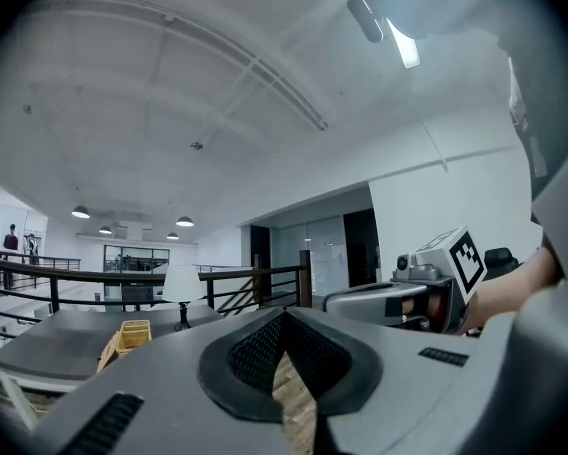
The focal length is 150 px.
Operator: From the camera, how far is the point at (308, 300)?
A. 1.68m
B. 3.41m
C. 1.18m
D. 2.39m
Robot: D. 2.39m
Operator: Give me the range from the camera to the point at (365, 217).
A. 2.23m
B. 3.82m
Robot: B. 3.82m
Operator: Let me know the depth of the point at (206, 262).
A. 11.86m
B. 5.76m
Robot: B. 5.76m
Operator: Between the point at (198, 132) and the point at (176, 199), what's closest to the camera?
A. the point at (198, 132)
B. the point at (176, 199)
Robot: A. the point at (198, 132)
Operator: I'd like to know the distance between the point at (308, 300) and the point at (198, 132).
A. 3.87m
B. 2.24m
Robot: A. 3.87m
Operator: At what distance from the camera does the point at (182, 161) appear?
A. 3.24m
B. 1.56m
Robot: A. 3.24m
